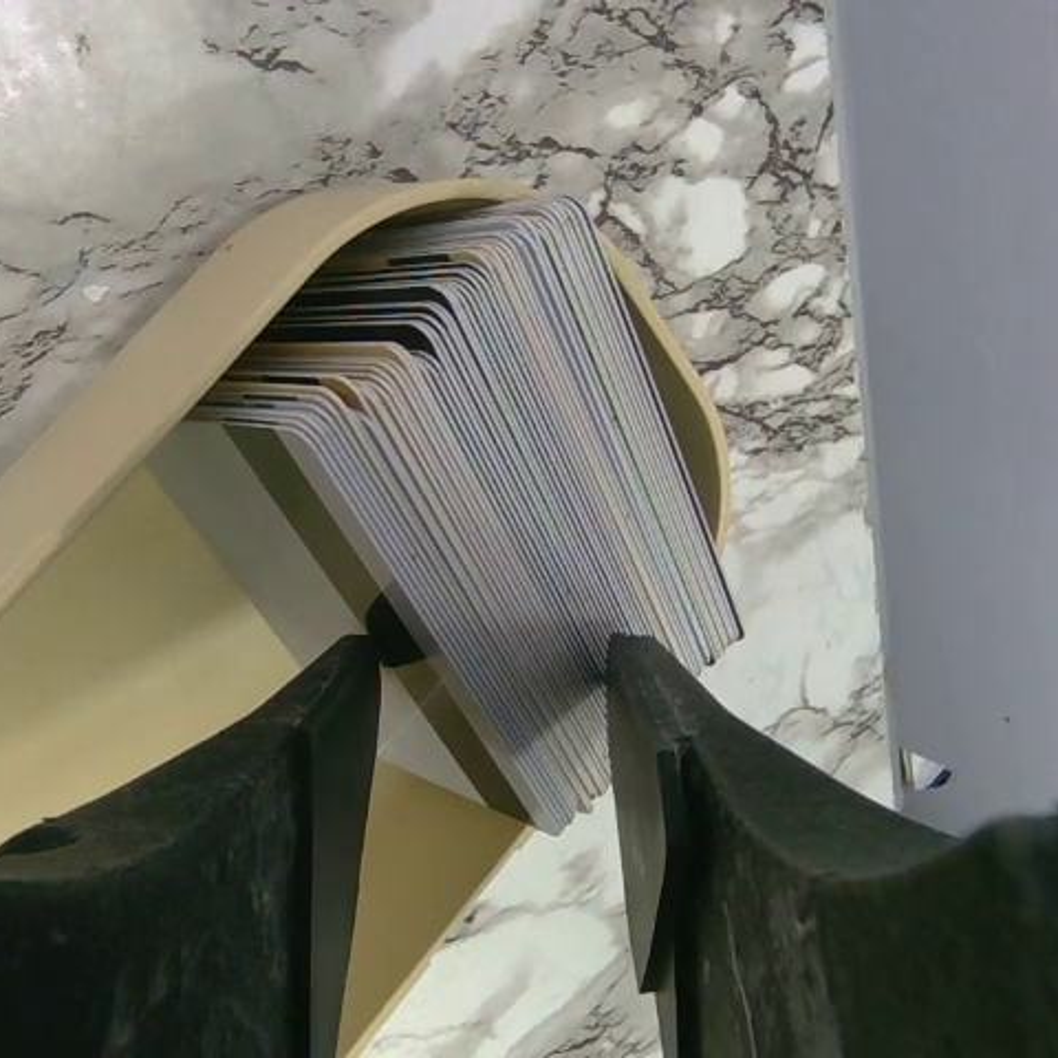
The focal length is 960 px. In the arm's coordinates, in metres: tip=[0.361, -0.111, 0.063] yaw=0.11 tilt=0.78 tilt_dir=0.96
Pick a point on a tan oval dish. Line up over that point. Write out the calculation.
Tan oval dish: pixel (40, 508)
Going straight down, the gripper lands at: (496, 653)
Error right in the image ≈ -0.058 m
Error up in the image ≈ 0.030 m
Image right, in the arm's axes = (cos(yaw), sin(yaw)) = (cos(0.11), sin(0.11)) = (0.994, 0.110)
Image up, in the arm's axes = (-sin(yaw), cos(yaw)) = (-0.110, 0.994)
Move = error right · image right + error up · image up = -0.058 · (0.994, 0.110) + 0.030 · (-0.110, 0.994) = (-0.061, 0.023) m
New position = tip + move = (0.361, -0.111) + (-0.061, 0.023) = (0.300, -0.088) m
Distance to move = √((-0.061)² + 0.023²) = 0.065 m
Lined up already (within 0.02 m)? 0.065 ≥ 0.02, so no
